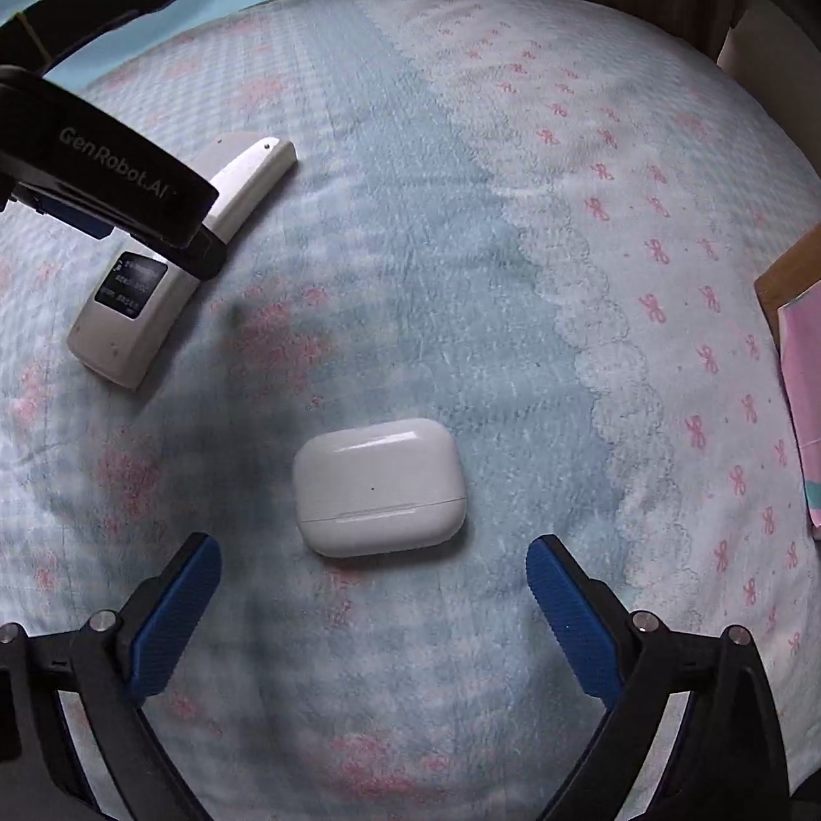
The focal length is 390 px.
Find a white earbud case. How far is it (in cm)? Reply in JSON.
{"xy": [378, 486], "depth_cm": 12.4}
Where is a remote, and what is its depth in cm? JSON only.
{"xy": [130, 303], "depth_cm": 14.6}
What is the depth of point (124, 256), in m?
0.152
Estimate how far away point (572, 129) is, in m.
0.162
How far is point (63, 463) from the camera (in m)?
0.153
